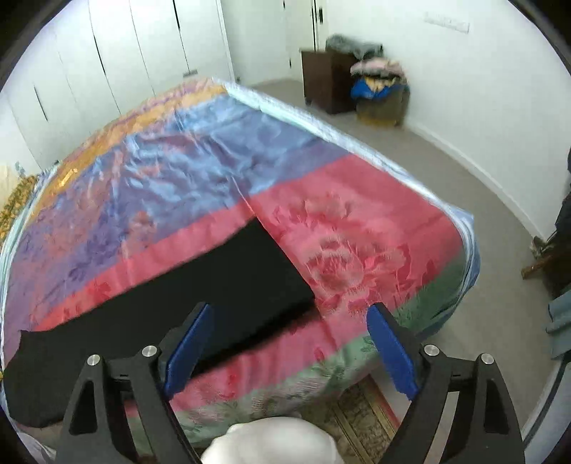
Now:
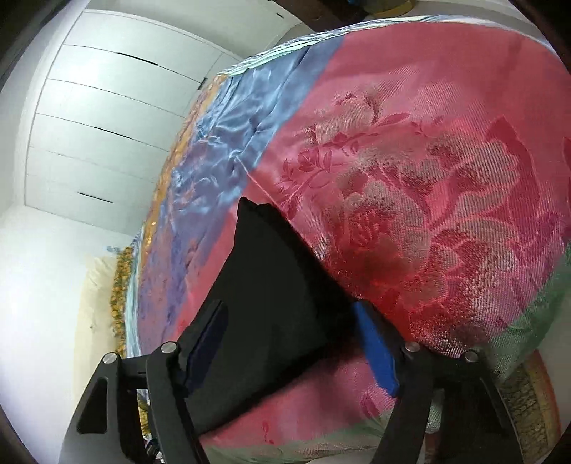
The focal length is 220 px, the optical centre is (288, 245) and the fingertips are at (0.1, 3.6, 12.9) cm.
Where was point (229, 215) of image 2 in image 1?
[209, 216]
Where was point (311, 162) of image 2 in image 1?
[300, 219]
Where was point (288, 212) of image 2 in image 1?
[275, 237]
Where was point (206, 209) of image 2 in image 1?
[174, 197]
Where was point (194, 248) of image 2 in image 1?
[143, 222]
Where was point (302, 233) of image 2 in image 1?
[287, 254]
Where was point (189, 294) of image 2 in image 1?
[126, 261]
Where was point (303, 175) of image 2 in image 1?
[291, 223]
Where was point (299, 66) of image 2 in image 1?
[308, 148]
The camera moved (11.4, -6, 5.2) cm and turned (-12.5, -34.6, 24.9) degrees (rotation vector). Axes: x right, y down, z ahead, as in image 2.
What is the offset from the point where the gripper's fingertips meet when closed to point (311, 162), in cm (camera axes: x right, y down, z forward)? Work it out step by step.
In image 1: (300, 219)
Lens distortion: small
Without the rotation = (300, 219) rotated by (12.5, 34.6, -24.9) degrees = (428, 117)
Shift in x = 428 - 311 = 117 px
Pixels from centre = 428 - 288 = 140 px
Depth = (focal length · move right - pixels from centre · move ahead) / shift = (220 · 11.4 - 140 · 5.2) / 117 = (2508 - 728) / 117 = 1780 / 117 = 15.2 cm
Right of the camera ≈ 1.7 cm
Down from the camera ≈ -6.1 cm
Offset = (right, down, depth) - fingertips = (1.7, -6.1, 15.2) - (0.1, 3.6, 12.9) = (1.6, -9.7, 2.3) cm
Would the fingertips close on that exact spot? no
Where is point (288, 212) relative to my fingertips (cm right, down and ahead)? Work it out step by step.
In image 1: (275, 237)
Lens distortion: small
Without the rotation = (275, 237) rotated by (12.5, 34.6, -24.9) degrees = (404, 157)
Shift in x = 404 - 288 = 116 px
Pixels from centre = 404 - 288 = 116 px
Depth = (focal length · move right - pixels from centre · move ahead) / shift = (220 · 11.4 - 116 · 5.2) / 116 = (2508 - 603.2) / 116 = 1904.8 / 116 = 16.4 cm
Right of the camera = (x - centre x) · depth / focal length = (288 - 288) · 16.4 / 220 = 0.0 cm
Down from the camera = (y - centre y) · depth / focal length = (212 - 245) · 16.4 / 220 = -2.5 cm
Offset = (right, down, depth) - fingertips = (0.0, -2.5, 16.4) - (0.1, 3.6, 12.9) = (-0.1, -6.1, 3.5) cm
Would the fingertips close on that exact spot? no
